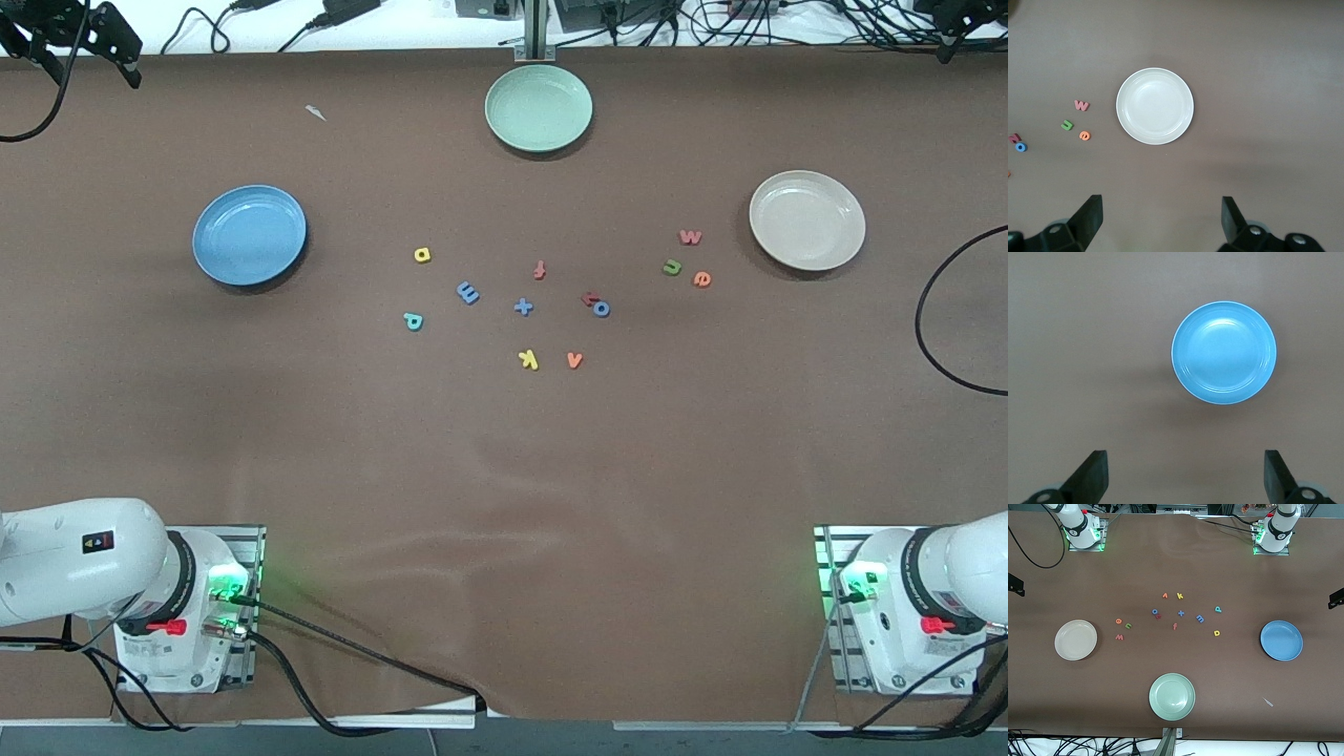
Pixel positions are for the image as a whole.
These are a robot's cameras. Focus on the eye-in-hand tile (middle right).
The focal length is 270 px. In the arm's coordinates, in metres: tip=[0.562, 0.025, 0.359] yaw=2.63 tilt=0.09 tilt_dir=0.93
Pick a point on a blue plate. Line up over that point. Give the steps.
Blue plate: at (1224, 353)
Spot straight below the gripper: (1200, 354)
Offset right in the picture ≈ 0.047 m
Offset up in the picture ≈ 0.000 m
Picture right, in the arm's axes = (cos(yaw), sin(yaw)) = (cos(2.63), sin(2.63)) = (-0.872, 0.490)
Picture up, in the arm's axes = (-sin(yaw), cos(yaw)) = (-0.490, -0.872)
Move = offset right · picture right + offset up · picture up = 0.047 · (-0.872, 0.490) + 0.000 · (-0.490, -0.872) = (-0.041, 0.023) m
Goal = tip + move = (0.562, 0.025) + (-0.041, 0.023) = (0.521, 0.048) m
Length of the move = √((-0.041)² + 0.023²) = 0.047 m
Lined up before the move (within 0.02 m)? 0.047 ≥ 0.02, so no
